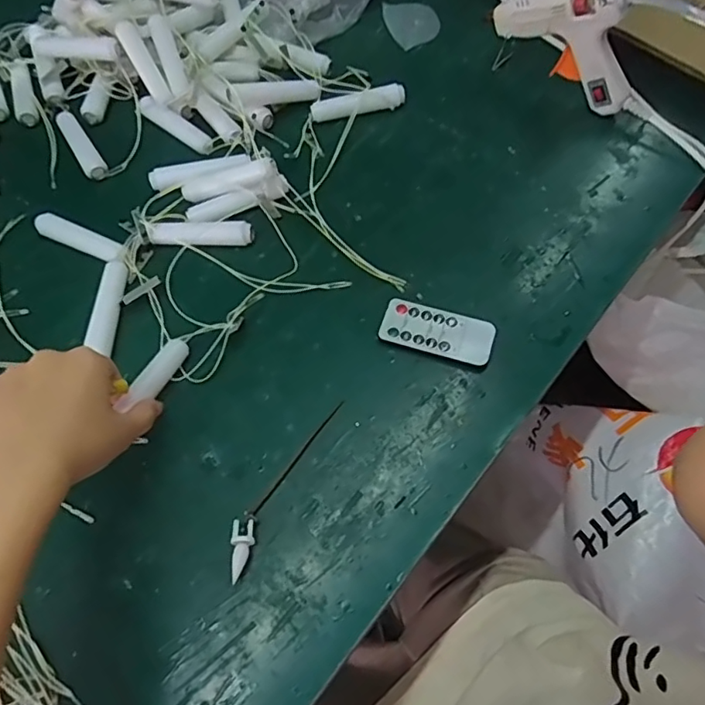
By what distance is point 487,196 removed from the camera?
0.481 metres

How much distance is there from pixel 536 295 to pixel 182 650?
35.3 centimetres

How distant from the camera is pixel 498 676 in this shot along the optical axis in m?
0.476

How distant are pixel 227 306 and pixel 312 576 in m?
0.206

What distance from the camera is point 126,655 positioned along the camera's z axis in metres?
0.330

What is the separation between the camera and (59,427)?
0.286 meters

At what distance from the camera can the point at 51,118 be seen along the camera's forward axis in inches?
21.58

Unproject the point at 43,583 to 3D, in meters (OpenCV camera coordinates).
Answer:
(-0.199, 0.149, 0.355)

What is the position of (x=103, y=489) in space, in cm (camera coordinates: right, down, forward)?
(-17.3, 9.5, 38.2)

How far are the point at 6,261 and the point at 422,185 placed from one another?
369 millimetres

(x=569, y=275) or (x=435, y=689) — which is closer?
(x=569, y=275)

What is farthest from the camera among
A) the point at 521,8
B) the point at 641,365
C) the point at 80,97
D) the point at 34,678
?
the point at 641,365

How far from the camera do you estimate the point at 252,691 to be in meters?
0.320

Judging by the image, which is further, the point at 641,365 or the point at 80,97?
the point at 641,365

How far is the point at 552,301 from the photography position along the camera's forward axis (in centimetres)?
43.0

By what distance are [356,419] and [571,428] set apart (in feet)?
1.435

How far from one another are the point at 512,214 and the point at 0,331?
0.428 meters

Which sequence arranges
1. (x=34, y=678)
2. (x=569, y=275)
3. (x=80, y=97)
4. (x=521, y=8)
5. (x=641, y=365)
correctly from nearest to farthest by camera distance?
(x=34, y=678) → (x=569, y=275) → (x=521, y=8) → (x=80, y=97) → (x=641, y=365)

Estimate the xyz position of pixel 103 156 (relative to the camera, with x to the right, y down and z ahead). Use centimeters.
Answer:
(-23.5, -18.5, 52.1)

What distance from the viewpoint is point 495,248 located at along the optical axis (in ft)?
1.506

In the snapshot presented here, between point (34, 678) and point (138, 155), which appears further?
point (138, 155)

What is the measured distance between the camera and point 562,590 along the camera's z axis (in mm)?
567

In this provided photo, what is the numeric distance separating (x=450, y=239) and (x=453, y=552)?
34.9cm
